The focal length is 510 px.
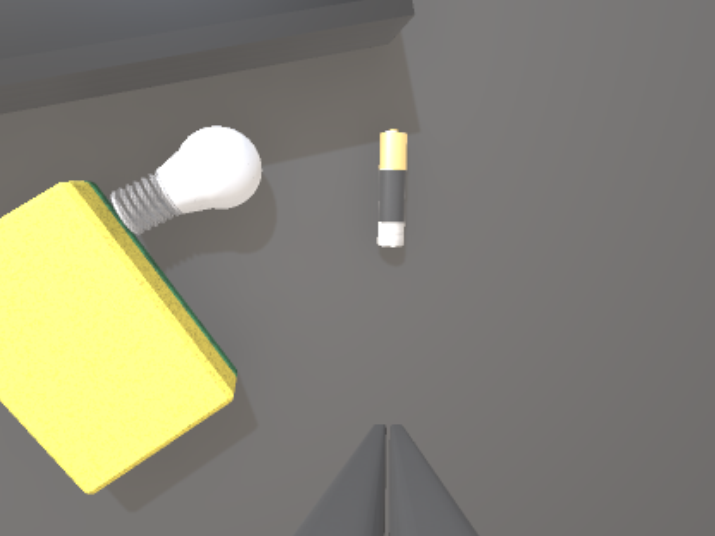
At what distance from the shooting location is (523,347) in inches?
8.96

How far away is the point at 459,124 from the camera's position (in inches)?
8.10

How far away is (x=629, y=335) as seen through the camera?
0.236 meters

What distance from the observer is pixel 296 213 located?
7.92 inches

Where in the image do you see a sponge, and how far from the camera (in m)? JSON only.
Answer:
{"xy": [81, 334], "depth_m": 0.171}

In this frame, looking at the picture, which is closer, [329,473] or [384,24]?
[384,24]

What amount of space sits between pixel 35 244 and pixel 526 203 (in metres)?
0.182

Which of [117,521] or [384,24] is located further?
[117,521]

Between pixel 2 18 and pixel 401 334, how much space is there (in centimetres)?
18.0

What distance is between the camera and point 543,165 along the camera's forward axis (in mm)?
215

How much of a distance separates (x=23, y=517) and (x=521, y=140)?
24.6cm

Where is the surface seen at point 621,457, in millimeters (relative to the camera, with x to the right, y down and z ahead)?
(129, 93, 247)

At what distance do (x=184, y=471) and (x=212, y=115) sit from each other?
0.140m

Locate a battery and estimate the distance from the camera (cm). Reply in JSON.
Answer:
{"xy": [392, 188], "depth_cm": 19.5}

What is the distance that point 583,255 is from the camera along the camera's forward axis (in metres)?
0.225

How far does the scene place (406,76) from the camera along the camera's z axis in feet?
0.653

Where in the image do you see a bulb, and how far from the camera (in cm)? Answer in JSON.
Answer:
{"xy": [193, 179], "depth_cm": 16.9}

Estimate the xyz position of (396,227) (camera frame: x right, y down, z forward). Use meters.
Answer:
(0.015, -0.016, 0.198)

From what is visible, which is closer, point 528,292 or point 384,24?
point 384,24

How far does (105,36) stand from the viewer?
0.178 meters
